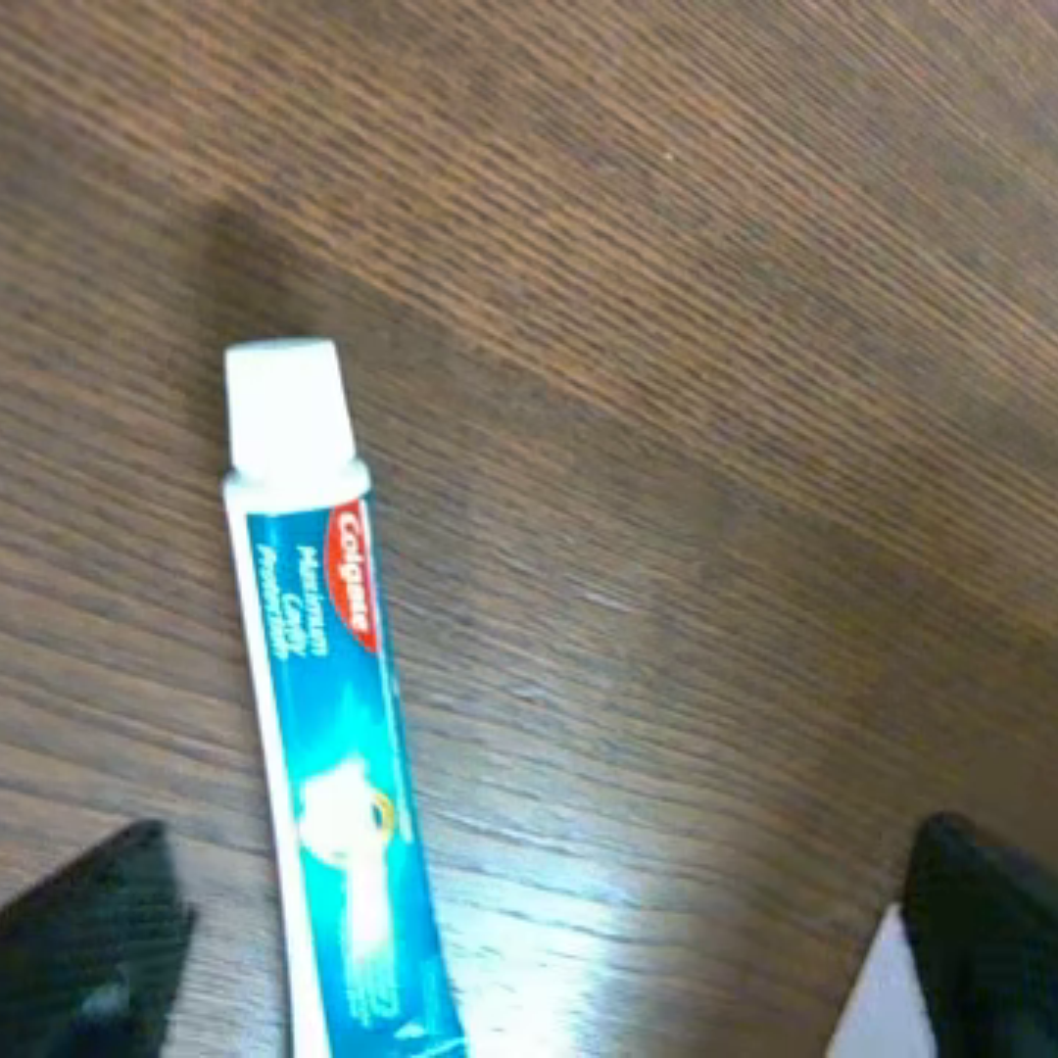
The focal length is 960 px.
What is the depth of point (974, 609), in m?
0.216
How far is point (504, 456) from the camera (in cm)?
17.2
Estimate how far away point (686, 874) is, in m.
0.205
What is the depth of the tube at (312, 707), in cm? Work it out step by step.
Real span: about 2.4 cm
Opposite edges: (256, 717), (398, 693)
Span in the image = sqrt((398 - 256)^2 + (717 - 693)^2) = 144 px
Distance from the camera = focal length * real span / span in the image = 960 * 2.4 / 144 = 16.0 cm
